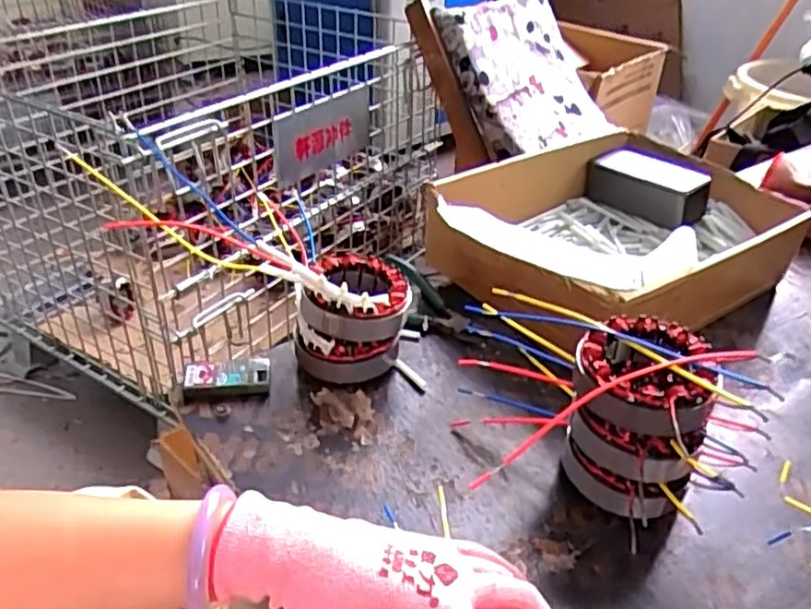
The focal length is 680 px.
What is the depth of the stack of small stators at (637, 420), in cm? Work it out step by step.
Endpoints: (643, 315), (644, 524)
True size ≈ 14.3 cm
Size in pixels = √((644 - 643)² + (524 - 315)²) = 209 px
Distance = focal length · true size / size in pixels = 680 · 14.3 / 209 = 46.5 cm
